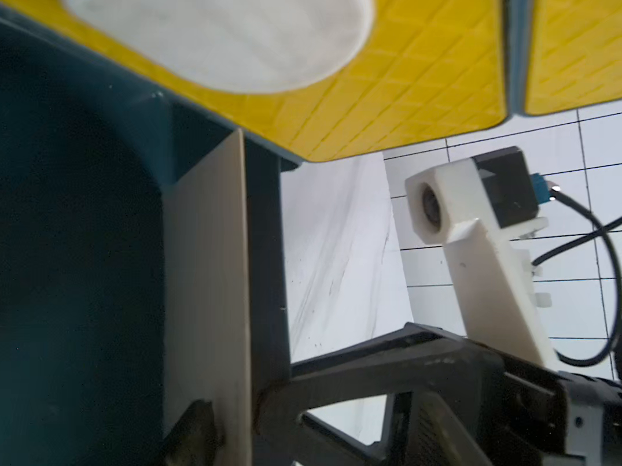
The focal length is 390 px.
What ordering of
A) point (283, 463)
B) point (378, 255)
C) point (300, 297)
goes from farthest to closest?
point (378, 255) > point (300, 297) > point (283, 463)

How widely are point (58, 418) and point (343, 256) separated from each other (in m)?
0.285

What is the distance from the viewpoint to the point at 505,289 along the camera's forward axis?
165mm

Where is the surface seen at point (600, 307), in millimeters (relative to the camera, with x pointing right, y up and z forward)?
(393, -92, 548)

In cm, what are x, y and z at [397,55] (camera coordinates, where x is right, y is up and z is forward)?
(1.8, 3.4, 7.6)

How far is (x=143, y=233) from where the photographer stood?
0.162m

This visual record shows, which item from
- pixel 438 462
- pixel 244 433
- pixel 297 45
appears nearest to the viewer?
pixel 297 45

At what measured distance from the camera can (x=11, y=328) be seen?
11.8 centimetres

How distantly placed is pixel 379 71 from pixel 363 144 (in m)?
0.047

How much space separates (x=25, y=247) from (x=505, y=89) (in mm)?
146

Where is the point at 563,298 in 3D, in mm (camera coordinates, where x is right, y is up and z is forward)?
(353, -82, 563)

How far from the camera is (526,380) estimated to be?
15.1 centimetres

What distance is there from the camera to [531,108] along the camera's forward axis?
0.109m

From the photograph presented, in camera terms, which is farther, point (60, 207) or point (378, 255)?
point (378, 255)

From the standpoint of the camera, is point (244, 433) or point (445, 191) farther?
point (445, 191)

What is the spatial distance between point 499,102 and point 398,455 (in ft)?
0.443

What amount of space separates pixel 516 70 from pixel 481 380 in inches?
4.05

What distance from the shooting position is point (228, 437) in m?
0.120

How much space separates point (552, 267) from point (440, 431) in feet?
1.860

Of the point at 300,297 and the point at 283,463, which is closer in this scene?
the point at 283,463

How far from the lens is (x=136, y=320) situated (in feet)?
0.517

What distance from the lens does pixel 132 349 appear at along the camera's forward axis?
156 millimetres

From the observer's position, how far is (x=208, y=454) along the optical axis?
0.099 meters
